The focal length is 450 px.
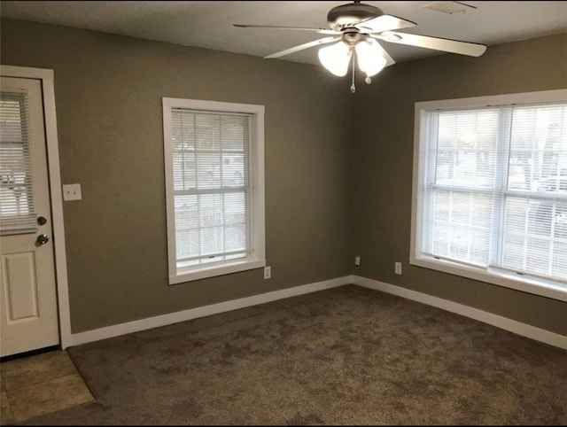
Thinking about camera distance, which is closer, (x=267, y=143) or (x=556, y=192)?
(x=556, y=192)

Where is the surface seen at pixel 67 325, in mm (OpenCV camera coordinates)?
(-1603, 833, 3318)

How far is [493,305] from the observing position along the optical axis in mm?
3768

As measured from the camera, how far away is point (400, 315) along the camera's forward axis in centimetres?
398

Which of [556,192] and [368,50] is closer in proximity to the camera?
[368,50]

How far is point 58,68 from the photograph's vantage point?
311cm

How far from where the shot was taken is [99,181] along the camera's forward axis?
131 inches

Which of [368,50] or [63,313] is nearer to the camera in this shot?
[368,50]

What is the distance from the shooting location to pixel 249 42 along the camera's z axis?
3.49 m

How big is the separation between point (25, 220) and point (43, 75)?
1.00m

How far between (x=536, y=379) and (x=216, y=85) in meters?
3.22

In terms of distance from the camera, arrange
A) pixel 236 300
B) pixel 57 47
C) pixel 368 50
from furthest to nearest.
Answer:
pixel 236 300 → pixel 57 47 → pixel 368 50

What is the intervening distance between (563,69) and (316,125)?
2.12 m

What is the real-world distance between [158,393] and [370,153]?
3063 mm

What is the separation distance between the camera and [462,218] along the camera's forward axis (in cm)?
400

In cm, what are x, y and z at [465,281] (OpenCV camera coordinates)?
(161, 60, 396)

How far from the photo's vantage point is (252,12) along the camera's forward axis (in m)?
2.65

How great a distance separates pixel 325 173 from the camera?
4633 millimetres

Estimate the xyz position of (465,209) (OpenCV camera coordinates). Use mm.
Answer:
(1617, -35, 3967)

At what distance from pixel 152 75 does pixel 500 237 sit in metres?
3.13

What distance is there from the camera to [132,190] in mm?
3494

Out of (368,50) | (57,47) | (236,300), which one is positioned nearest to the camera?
(368,50)

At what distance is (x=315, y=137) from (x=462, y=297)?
2.04m
